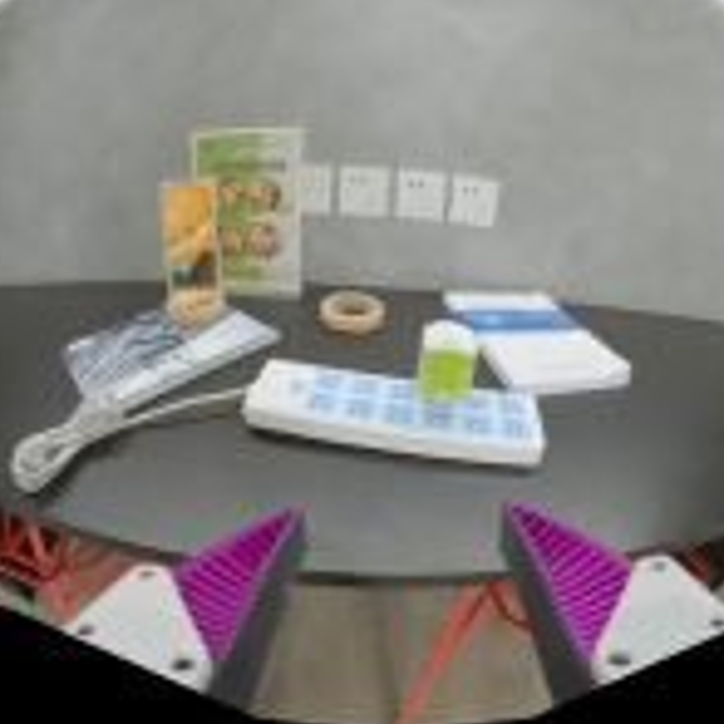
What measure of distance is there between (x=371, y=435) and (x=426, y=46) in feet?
2.144

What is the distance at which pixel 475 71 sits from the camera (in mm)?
619

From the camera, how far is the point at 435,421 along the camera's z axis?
0.452m

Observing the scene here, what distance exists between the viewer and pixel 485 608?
1281mm

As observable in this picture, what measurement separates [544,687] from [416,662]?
43.9cm

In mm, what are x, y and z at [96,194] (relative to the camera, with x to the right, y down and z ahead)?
(-578, -346, 738)

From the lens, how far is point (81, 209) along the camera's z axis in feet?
2.471

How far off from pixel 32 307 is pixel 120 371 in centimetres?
45.3

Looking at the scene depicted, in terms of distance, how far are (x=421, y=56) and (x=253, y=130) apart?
0.321 meters

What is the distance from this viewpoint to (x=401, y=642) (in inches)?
46.70

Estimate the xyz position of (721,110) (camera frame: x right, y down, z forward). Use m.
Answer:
(0.806, -0.567, 0.572)

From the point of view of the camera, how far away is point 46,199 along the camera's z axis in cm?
73.4

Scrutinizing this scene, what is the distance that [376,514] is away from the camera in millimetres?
380

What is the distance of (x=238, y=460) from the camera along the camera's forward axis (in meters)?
0.431

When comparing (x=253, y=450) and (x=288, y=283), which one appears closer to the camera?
(x=253, y=450)

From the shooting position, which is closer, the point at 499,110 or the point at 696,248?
the point at 499,110

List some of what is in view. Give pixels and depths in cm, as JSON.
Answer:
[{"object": "white power strip", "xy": [362, 411], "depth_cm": 45.8}, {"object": "dark table", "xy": [41, 347], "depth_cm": 59.4}, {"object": "upright printed package", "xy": [199, 248], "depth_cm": 62.0}]

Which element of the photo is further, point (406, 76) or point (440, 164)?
point (440, 164)
